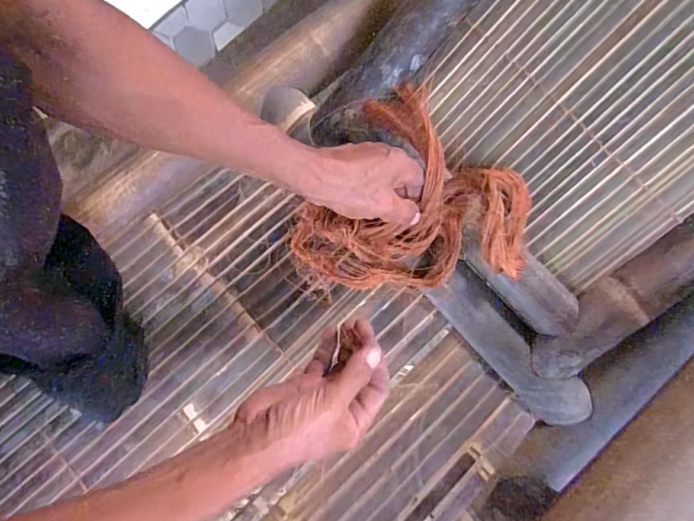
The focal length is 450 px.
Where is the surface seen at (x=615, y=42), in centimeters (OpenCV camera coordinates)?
(25.3, -20.5, 42.7)

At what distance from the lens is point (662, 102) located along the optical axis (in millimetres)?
421

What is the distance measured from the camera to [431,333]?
0.502m

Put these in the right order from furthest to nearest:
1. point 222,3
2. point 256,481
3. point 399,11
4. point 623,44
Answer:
point 222,3
point 399,11
point 623,44
point 256,481

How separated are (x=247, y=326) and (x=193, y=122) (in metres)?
0.235

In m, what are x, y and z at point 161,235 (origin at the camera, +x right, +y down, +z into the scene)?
(-0.208, -0.028, 0.512)

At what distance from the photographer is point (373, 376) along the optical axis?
38.6 cm

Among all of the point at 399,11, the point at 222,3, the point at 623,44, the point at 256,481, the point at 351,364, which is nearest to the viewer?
the point at 256,481

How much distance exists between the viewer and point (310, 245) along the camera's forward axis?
50.3 centimetres

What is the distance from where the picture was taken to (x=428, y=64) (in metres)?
0.480

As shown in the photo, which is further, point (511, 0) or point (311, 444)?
point (511, 0)

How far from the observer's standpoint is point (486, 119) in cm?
47.7

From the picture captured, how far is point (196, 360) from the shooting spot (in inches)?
19.31

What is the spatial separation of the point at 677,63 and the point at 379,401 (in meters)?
0.405

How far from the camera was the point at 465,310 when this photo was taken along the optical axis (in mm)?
495

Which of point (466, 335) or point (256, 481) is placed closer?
point (256, 481)

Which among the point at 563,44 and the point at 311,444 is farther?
the point at 563,44

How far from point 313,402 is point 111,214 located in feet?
1.070

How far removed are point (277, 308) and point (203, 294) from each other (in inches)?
3.27

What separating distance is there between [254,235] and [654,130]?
41.3 centimetres

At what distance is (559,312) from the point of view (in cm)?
46.6

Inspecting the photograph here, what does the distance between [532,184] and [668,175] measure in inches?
4.70

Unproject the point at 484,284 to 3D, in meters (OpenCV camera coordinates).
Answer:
(0.146, 0.026, 0.484)
